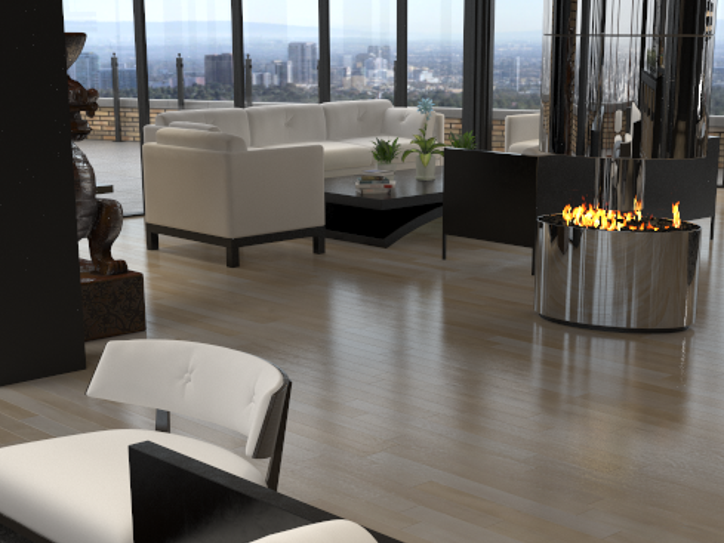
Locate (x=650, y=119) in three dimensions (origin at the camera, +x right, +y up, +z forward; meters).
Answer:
(1.42, 0.74, 6.50)

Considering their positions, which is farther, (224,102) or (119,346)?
(224,102)

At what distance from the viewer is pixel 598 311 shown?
22.2ft

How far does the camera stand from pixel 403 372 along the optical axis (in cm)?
600

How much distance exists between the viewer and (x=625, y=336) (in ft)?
21.9

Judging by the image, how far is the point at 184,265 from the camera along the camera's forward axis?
8.70 m

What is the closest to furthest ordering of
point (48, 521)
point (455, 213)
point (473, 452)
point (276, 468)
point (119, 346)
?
point (48, 521) → point (276, 468) → point (119, 346) → point (473, 452) → point (455, 213)

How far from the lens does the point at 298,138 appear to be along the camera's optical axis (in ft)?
37.9

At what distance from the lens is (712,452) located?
4845 mm

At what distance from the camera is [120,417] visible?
17.4 feet

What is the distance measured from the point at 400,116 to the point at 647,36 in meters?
5.72

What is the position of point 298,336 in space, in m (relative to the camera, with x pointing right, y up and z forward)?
(-0.33, -0.34, 6.70)

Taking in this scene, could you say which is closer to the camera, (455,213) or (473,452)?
(473,452)

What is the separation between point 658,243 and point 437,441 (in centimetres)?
217

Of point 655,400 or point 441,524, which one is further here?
point 655,400

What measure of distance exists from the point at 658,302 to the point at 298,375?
77.3 inches

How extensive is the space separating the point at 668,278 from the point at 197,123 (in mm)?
4843

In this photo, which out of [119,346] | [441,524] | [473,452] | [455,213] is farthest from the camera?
[455,213]

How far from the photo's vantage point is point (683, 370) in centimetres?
601

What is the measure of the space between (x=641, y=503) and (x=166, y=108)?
296 inches

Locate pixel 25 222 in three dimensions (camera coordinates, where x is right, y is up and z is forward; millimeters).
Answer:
(-1471, 209, 5781)

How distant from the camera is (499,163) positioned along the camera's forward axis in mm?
8396

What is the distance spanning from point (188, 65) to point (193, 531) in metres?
9.05
